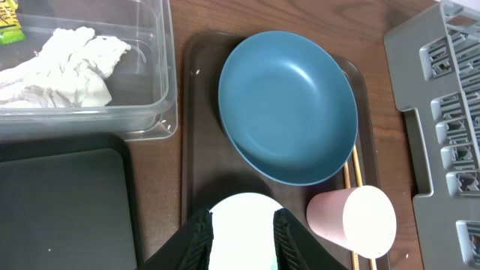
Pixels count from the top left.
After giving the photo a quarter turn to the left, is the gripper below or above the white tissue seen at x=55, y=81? Above.
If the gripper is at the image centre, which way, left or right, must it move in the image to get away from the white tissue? Right.
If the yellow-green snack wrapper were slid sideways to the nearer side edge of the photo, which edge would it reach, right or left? Left.
